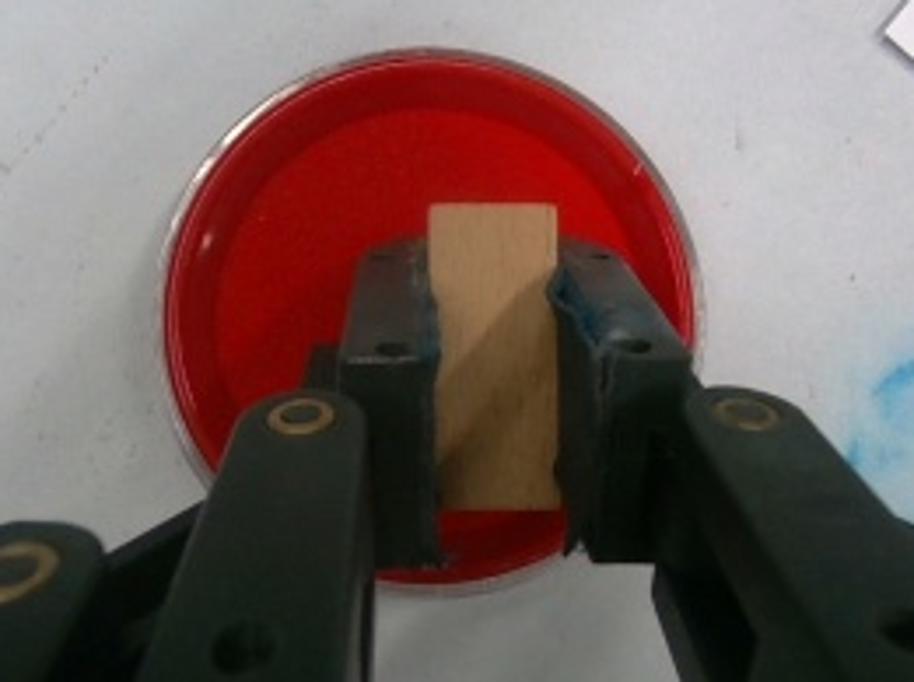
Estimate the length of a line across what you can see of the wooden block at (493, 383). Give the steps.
Real size ≈ 3.9 cm
Edge pixels: (491, 204), (495, 508)
Size in the image = √((495 − 491)² + (508 − 204)²) = 304 px
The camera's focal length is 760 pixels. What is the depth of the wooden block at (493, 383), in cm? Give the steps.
Depth = focal length × real size / size in the image = 760 × 3.9 / 304 = 9.8 cm
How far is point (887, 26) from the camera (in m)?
0.127
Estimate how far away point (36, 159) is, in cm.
12.2
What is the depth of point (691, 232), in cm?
12.5
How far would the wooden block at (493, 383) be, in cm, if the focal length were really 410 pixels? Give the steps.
Depth = focal length × real size / size in the image = 410 × 3.9 / 304 = 5.3 cm
